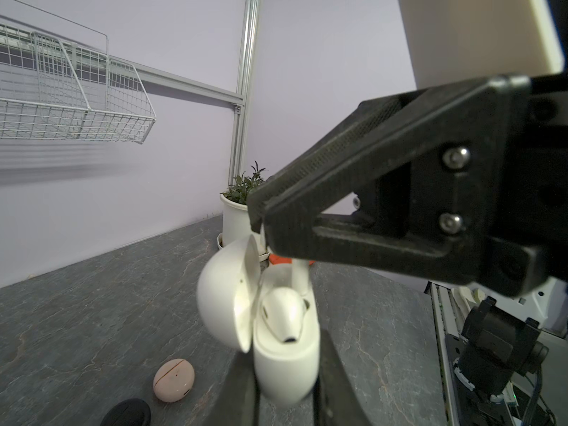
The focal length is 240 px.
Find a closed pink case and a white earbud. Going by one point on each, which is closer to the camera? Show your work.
Closed pink case: pixel (174, 380), depth ≈ 30.7 cm
White earbud: pixel (284, 313), depth ≈ 7.0 cm
Compare the depths: 7.0 < 30.7
Closer: white earbud
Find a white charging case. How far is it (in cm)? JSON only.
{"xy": [286, 372], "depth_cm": 6.5}
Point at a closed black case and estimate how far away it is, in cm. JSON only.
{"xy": [126, 411], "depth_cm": 27.0}
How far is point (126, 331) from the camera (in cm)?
38.2
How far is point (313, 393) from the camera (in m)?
0.076
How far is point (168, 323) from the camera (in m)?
0.409
